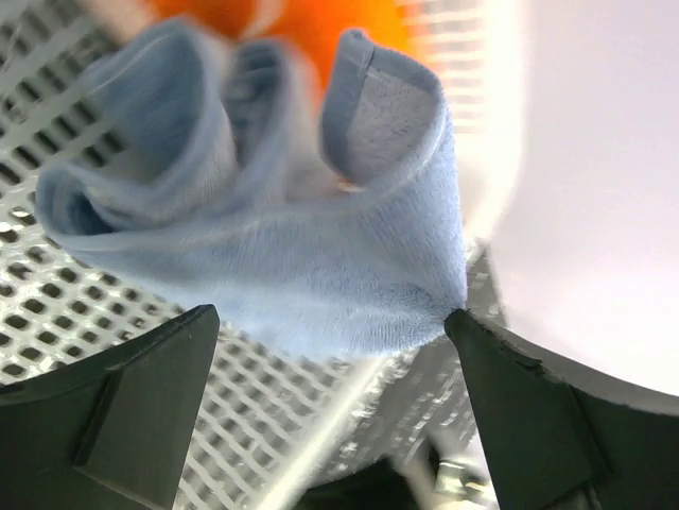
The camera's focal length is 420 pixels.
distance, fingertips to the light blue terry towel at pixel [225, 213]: 2 in
